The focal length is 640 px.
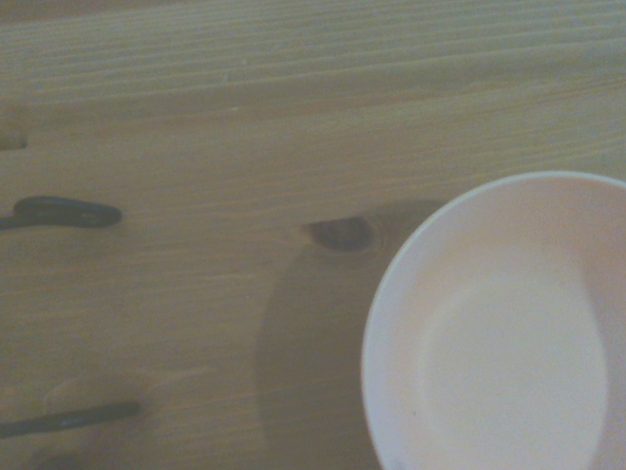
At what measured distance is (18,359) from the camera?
0.241m

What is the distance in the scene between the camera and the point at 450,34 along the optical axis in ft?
0.930

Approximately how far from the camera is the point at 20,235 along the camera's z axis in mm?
253

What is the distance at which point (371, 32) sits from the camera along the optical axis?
28.3 cm

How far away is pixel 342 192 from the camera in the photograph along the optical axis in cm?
26.2

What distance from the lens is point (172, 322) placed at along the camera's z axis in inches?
9.66

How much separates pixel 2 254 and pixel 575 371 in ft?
0.737

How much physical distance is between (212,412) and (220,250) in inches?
2.43

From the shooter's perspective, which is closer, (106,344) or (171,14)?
(106,344)

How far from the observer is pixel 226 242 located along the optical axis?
0.255 metres

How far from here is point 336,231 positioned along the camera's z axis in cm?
25.7

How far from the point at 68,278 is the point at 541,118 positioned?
0.669ft

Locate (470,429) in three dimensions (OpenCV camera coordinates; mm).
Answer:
(58, 71, 236)

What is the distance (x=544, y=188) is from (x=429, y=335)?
0.068m

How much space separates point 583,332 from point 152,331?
164 mm

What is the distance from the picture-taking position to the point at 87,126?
26.7 centimetres

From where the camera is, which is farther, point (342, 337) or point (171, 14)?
point (171, 14)

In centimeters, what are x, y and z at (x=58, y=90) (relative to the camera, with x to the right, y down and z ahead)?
(-10.7, -6.1, 27.1)

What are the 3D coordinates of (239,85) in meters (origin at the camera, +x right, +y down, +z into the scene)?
(-0.032, -0.064, 0.275)

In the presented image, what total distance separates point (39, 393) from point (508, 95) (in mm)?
223

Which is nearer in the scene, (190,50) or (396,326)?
(396,326)
